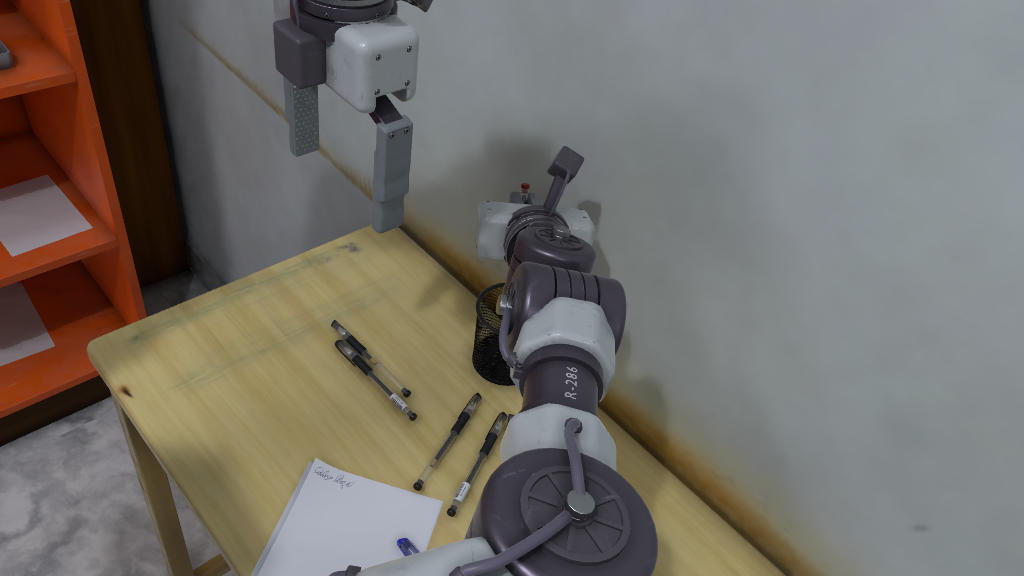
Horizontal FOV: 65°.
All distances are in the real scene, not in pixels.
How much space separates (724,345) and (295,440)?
47.9 centimetres

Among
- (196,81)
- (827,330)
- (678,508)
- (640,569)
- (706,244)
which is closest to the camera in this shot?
(640,569)

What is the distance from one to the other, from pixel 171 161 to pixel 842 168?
1671mm

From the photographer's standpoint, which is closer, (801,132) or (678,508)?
(801,132)

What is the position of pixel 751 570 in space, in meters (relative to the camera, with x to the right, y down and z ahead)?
(0.257, 0.303, 0.861)

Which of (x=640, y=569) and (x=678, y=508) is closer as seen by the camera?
(x=640, y=569)

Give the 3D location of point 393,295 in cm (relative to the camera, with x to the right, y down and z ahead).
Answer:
(-16.0, 1.0, 108.6)

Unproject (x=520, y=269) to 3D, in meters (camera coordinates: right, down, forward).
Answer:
(0.006, -0.014, 0.612)

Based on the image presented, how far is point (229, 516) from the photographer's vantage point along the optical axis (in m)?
0.82

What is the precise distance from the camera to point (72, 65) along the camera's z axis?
1311mm

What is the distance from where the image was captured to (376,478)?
0.88 meters

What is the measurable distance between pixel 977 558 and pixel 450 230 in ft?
2.33

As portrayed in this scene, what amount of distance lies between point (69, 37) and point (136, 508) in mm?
906

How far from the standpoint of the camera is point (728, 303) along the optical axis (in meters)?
0.78

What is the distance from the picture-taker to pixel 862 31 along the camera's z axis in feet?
1.92

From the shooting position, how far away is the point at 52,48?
4.445 feet

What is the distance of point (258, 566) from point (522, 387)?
398mm

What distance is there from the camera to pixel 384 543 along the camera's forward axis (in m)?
0.82

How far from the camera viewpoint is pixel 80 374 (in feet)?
5.59

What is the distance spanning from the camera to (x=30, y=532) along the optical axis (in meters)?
1.54

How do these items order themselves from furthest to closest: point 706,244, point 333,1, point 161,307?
point 161,307, point 706,244, point 333,1

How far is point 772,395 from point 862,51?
0.34 metres

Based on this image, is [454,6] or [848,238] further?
[454,6]
